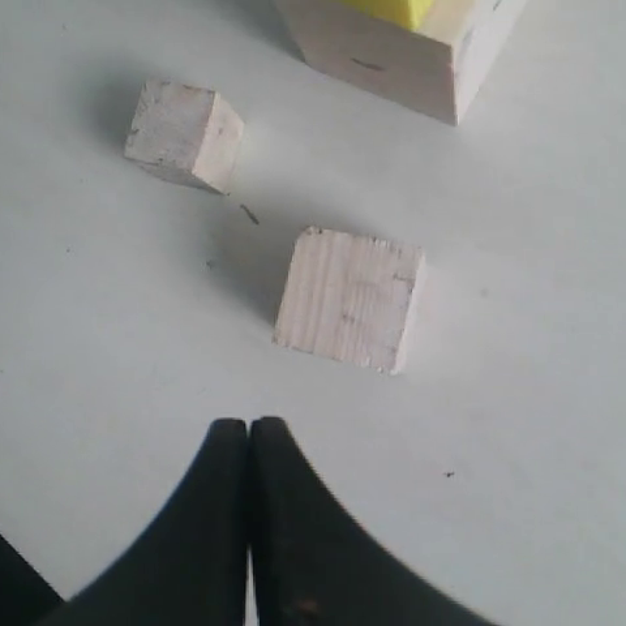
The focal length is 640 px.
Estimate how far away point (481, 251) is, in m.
0.286
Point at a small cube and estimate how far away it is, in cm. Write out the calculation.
Pixel: (185, 136)
Edge pixels: (133, 122), (238, 148)
Size in pixels = √((238 - 133)² + (148 - 122)²) = 108 px
True size ≈ 5.4 cm
Distance = focal length × true size / size in pixels = 640 × 5.4 / 108 = 32.0 cm
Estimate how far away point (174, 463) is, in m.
0.324
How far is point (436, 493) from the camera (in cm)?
28.1
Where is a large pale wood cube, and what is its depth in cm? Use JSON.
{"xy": [432, 68], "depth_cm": 24.7}
